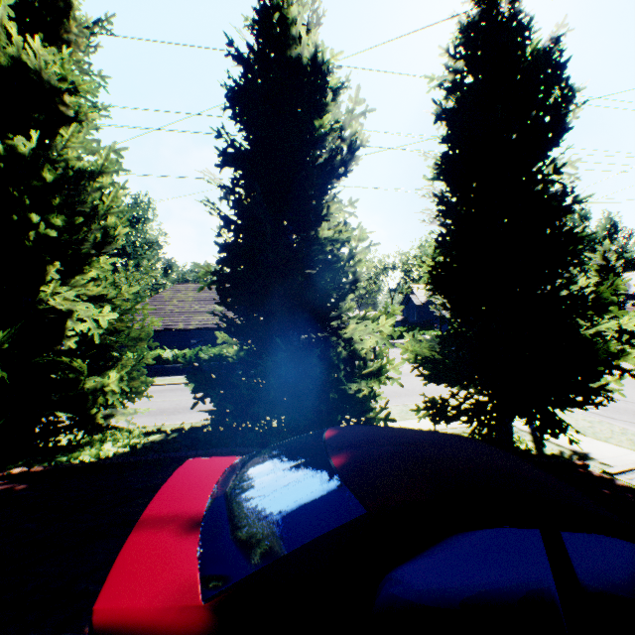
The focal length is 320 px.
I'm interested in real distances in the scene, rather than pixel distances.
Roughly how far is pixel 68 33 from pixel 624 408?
65.5 ft

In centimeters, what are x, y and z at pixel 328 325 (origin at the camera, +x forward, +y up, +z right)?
(689, -18, 25)

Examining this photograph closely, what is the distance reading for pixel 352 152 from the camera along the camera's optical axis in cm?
712

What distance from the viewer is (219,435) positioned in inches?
239

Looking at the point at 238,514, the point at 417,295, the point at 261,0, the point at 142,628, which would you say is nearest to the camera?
the point at 142,628

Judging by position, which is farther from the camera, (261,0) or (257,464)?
(261,0)

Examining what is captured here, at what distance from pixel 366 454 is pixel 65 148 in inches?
304

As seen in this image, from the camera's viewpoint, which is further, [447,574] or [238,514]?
[238,514]

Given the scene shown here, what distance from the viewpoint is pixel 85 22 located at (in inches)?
261

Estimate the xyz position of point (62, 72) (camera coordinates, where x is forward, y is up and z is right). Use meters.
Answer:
(6.32, 4.87, -5.09)

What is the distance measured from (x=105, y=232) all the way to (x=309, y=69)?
18.9 ft

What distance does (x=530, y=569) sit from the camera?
152cm

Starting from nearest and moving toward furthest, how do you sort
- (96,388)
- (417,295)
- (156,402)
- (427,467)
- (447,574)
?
(447,574), (427,467), (96,388), (156,402), (417,295)

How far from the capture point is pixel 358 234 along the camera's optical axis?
20.4 feet

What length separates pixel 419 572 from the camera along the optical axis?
4.69ft

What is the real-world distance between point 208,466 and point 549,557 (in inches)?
87.6

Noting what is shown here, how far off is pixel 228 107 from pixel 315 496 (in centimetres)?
848

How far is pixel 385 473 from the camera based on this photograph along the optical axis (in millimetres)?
1833

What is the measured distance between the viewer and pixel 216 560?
4.98 ft

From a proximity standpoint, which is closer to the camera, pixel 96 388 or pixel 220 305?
pixel 96 388

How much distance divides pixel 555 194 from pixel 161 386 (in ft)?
67.3

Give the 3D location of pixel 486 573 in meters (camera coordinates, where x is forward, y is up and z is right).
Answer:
(1.48, -1.19, 0.79)

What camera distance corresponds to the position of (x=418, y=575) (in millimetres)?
1425
